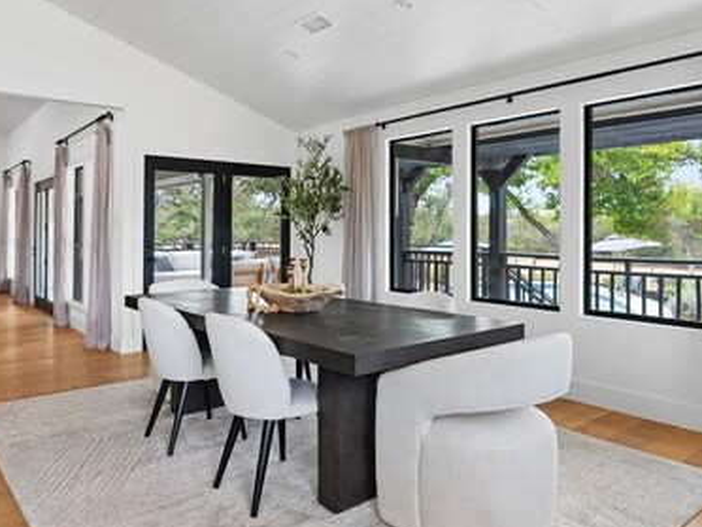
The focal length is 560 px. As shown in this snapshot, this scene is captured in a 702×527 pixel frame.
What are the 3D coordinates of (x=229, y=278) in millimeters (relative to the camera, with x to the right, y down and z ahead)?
(-1392, 159, 6398)

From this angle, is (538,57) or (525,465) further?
(538,57)

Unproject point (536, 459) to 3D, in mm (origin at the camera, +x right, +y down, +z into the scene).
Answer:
(671, 704, 2091)

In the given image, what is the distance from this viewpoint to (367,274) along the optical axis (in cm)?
570

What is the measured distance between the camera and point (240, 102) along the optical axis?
622 cm

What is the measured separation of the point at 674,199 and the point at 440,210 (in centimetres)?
204

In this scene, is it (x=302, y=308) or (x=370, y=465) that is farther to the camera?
(x=302, y=308)

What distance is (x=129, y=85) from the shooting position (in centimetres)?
543

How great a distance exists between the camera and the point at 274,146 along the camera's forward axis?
658 cm

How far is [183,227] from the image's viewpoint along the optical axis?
603 cm

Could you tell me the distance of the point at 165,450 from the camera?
3.10 meters

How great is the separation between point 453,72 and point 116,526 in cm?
393

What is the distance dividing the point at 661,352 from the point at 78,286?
21.2 ft

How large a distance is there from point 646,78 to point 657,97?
0.18 metres

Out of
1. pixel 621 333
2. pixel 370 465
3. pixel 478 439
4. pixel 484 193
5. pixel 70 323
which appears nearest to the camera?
pixel 478 439

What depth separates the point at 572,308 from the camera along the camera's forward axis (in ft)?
13.8

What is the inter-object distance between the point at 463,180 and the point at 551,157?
80 centimetres

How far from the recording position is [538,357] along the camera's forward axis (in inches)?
78.9

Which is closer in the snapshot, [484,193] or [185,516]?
[185,516]

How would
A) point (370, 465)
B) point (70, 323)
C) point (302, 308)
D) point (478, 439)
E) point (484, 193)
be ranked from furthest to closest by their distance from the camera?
1. point (70, 323)
2. point (484, 193)
3. point (302, 308)
4. point (370, 465)
5. point (478, 439)

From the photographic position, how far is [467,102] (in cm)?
486

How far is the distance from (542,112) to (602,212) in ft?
2.96

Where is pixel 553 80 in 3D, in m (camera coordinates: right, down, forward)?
(1.53, -1.39, 4.21)
